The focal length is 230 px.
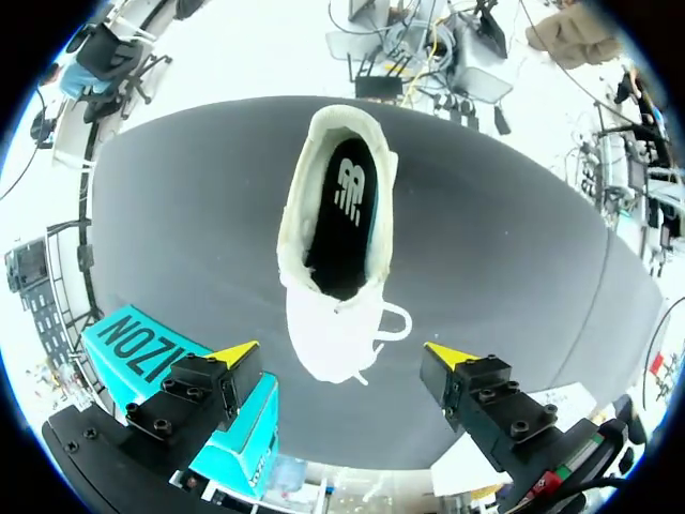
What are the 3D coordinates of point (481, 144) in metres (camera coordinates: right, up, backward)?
(0.169, 0.146, -0.211)

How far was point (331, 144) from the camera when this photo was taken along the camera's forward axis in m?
0.171

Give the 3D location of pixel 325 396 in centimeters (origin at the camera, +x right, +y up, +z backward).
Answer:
(-2.8, -21.6, -31.9)

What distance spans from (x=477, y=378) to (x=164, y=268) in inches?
16.73

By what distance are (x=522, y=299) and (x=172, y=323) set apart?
0.589 m

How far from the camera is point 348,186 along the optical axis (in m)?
0.199

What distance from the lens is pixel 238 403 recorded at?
0.241 ft

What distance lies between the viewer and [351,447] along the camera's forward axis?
14.00 inches

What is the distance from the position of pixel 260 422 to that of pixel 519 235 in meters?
0.431

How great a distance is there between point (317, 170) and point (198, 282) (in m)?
0.251

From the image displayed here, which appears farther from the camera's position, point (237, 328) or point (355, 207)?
point (237, 328)

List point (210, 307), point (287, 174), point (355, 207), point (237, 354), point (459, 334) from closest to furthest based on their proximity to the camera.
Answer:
point (237, 354) < point (355, 207) < point (287, 174) < point (459, 334) < point (210, 307)

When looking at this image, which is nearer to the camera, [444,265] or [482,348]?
[444,265]

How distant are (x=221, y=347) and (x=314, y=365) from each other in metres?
0.192

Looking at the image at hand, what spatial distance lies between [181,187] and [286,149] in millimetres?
178

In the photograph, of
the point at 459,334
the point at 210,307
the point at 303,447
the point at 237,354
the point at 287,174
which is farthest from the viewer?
the point at 303,447

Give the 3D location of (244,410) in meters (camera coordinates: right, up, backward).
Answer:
(-0.133, -0.199, -0.235)

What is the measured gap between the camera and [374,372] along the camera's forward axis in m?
0.297

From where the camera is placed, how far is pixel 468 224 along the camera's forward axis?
237mm

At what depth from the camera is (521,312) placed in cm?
25.5

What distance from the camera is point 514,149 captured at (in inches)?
8.09

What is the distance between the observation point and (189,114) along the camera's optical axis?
0.763 feet
